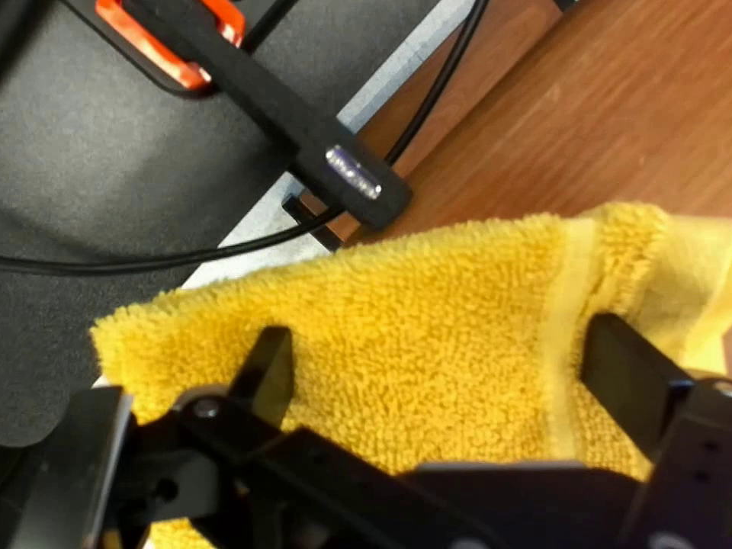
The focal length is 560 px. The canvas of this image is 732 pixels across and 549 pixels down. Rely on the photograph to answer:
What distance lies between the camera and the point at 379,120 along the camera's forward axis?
20.1cm

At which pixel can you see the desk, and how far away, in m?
(674, 130), 0.182 m

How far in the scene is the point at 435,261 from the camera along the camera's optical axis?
14.8 centimetres

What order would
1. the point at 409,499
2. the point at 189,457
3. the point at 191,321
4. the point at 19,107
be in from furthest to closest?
1. the point at 19,107
2. the point at 191,321
3. the point at 189,457
4. the point at 409,499

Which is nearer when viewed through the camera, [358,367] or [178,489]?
[178,489]

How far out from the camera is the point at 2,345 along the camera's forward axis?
206 millimetres

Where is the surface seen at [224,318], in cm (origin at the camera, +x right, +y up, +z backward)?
(-3.8, -1.2, -14.9)

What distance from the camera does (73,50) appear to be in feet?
0.602

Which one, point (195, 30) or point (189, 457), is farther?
point (195, 30)

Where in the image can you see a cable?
[156,264]

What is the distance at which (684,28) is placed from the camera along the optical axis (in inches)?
6.96

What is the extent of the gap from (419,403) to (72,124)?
0.150 meters

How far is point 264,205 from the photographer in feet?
0.675

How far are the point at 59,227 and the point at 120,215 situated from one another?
0.072ft

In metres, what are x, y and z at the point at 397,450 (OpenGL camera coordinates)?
(0.009, -0.049, -0.155)

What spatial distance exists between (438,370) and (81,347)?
0.458ft

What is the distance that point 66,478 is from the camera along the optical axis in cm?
8.6

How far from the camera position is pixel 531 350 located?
0.159 metres

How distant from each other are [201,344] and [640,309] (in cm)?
12.1

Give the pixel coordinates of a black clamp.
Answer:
(308,130)
